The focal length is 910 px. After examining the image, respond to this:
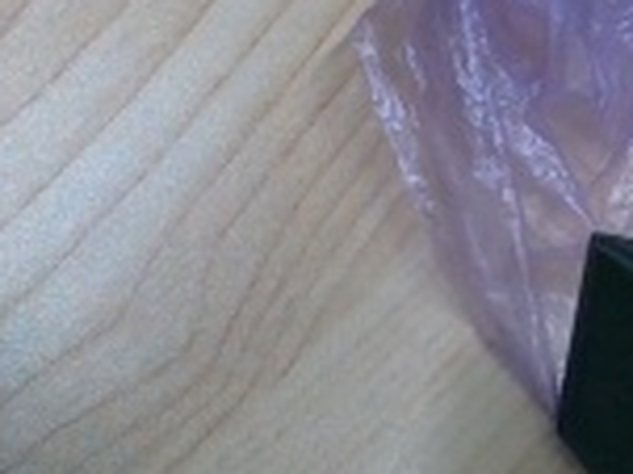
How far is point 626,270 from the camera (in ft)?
0.288

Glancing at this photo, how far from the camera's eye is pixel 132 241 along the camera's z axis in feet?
0.373

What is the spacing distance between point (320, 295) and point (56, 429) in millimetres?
36

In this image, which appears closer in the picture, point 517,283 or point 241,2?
point 517,283

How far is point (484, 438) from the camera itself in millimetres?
108

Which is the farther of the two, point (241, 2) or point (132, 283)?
point (241, 2)

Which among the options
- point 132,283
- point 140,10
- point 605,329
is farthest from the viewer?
point 140,10

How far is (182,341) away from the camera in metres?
0.108

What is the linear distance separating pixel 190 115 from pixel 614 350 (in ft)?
0.206

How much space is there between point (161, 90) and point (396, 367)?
0.049 meters

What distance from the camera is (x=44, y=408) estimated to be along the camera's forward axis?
0.333 feet

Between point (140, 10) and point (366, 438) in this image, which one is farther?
point (140, 10)

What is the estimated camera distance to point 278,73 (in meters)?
0.130

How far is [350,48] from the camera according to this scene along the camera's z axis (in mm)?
132

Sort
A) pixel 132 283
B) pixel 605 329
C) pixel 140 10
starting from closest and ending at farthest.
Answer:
pixel 605 329 → pixel 132 283 → pixel 140 10

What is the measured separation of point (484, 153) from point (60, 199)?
5.2cm

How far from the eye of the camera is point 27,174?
11.6 cm

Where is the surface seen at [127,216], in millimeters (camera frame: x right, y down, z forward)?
(-24, -3, 115)

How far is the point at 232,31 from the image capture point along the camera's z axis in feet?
0.434

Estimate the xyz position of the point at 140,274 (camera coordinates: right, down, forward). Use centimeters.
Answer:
(-2.2, 0.5, 11.2)

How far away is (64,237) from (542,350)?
0.059 meters

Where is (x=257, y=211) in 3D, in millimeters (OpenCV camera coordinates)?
(-8, -3, 118)
